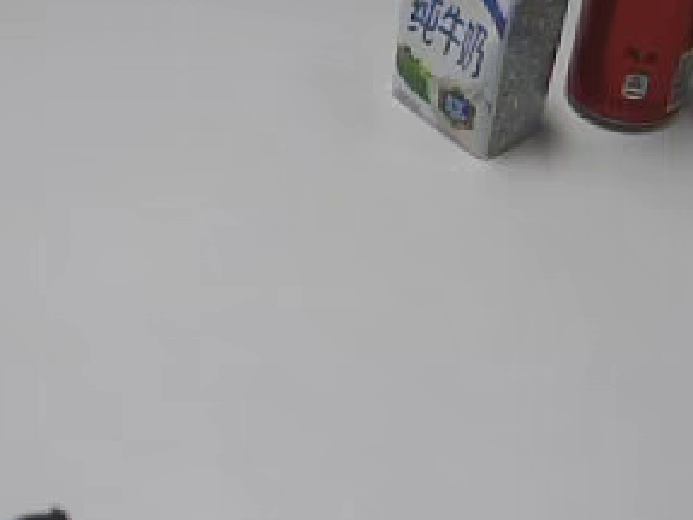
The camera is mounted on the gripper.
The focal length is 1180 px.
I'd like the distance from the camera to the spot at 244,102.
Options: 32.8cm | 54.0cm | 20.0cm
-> 54.0cm
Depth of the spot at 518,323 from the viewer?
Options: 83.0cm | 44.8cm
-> 44.8cm
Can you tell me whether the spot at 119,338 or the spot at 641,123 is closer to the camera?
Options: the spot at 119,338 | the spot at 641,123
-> the spot at 119,338
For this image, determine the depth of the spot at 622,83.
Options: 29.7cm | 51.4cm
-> 51.4cm
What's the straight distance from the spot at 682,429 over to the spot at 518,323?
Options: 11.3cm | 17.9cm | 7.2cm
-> 7.2cm
